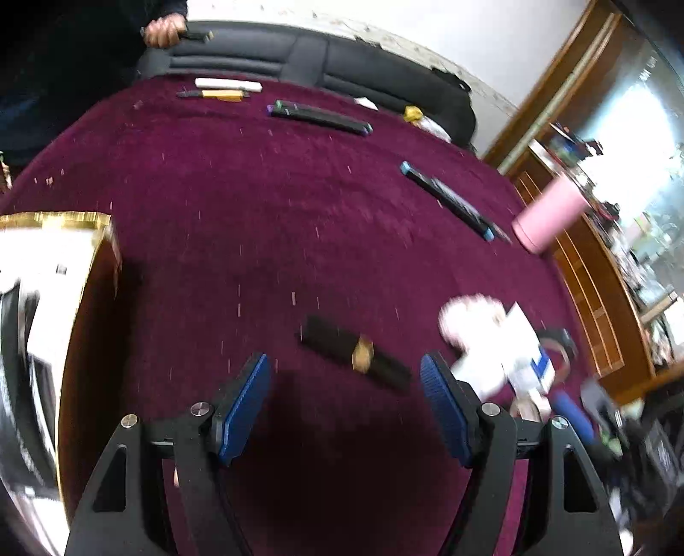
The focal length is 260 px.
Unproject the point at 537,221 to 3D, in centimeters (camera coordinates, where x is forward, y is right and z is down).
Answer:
(31.7, 30.4, -10.5)

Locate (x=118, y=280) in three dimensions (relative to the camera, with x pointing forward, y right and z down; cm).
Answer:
(11.5, -13.6, -0.5)

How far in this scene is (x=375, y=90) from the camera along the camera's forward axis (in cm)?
95.7

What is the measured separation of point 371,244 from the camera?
209 mm

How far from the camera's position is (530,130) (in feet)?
3.051

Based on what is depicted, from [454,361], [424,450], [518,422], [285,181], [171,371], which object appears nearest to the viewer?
[518,422]

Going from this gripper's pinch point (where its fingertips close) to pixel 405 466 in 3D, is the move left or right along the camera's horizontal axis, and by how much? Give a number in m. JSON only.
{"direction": "right", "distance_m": 0.037}

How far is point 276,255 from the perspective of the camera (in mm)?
171

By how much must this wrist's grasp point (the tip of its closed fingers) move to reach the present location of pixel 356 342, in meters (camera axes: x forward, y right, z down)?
(0.012, 0.008, -0.005)

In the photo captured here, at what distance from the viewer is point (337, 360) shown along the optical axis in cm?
14.8

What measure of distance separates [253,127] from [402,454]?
0.339m

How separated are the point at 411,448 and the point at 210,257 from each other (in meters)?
0.172

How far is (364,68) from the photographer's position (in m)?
0.875

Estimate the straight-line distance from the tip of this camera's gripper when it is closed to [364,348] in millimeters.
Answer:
17

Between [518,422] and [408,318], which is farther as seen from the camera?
[408,318]

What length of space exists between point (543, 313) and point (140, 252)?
425 mm

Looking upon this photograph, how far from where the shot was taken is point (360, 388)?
0.471 ft

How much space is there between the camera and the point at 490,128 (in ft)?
3.956

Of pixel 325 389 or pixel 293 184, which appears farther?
pixel 293 184

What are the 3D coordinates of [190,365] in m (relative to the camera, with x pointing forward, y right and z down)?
(0.115, -0.080, 0.040)

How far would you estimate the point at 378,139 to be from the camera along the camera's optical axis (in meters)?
0.334

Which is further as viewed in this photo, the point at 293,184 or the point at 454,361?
the point at 293,184

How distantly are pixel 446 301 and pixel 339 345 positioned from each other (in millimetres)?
115

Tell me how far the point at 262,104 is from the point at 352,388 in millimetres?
365

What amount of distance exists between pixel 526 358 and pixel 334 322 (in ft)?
0.510

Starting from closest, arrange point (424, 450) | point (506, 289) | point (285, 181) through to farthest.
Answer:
1. point (424, 450)
2. point (285, 181)
3. point (506, 289)

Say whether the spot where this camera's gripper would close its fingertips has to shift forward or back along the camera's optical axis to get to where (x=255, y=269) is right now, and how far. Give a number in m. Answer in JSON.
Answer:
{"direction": "forward", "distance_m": 0.029}
